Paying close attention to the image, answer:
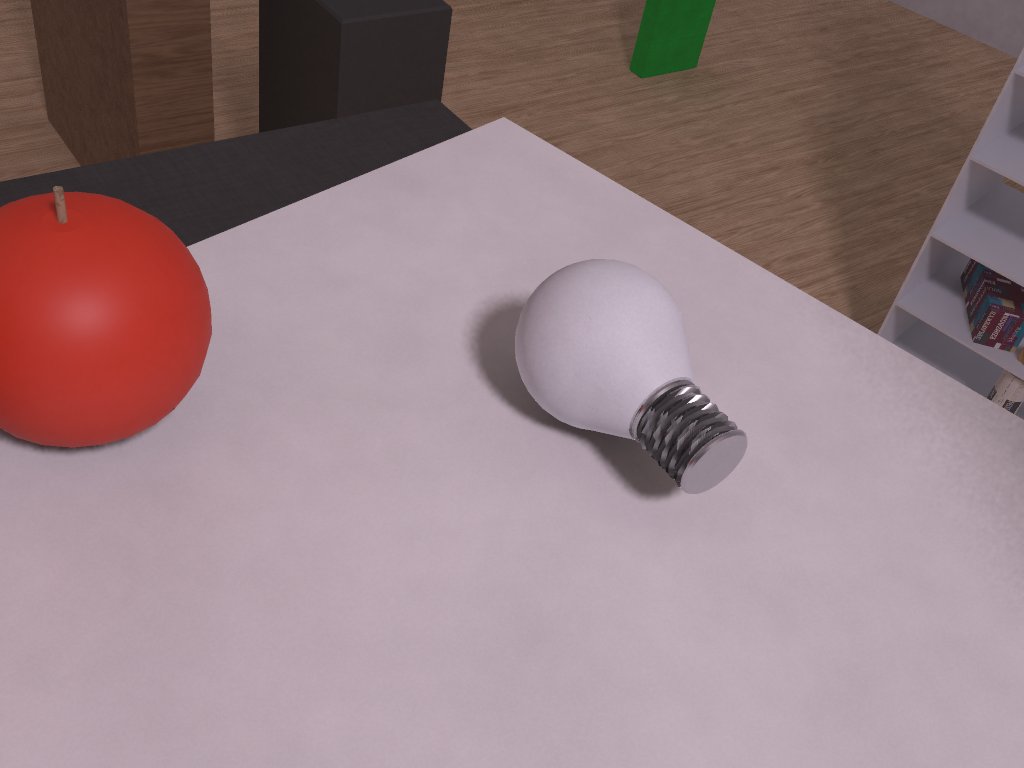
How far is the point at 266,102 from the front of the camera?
5.763 feet

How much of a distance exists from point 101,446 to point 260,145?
0.615 feet

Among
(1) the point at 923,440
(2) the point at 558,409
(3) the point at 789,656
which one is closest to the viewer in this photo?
(3) the point at 789,656

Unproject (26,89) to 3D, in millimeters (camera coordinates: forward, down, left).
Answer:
(2198, -614, 1013)

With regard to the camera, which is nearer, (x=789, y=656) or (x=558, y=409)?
(x=789, y=656)

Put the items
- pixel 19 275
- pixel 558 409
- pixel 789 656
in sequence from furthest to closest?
1. pixel 558 409
2. pixel 789 656
3. pixel 19 275

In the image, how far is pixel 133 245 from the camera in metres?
0.287

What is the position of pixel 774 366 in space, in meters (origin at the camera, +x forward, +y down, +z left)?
(0.400, -0.007, -0.100)

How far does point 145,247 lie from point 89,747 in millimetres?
130

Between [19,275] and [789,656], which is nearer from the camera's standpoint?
[19,275]

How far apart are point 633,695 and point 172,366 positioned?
156 millimetres

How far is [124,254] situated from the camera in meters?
0.284

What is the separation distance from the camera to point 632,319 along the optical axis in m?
0.321

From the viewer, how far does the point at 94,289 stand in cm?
27.6

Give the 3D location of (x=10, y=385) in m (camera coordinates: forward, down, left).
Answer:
(0.276, 0.000, 0.131)

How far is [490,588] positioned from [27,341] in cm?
14.1

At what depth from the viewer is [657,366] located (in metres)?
0.320

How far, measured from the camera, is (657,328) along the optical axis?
0.324 m

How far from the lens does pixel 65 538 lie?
0.293m

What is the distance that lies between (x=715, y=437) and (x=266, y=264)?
0.612 feet

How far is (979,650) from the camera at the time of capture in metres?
0.315

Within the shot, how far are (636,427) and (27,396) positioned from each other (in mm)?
172
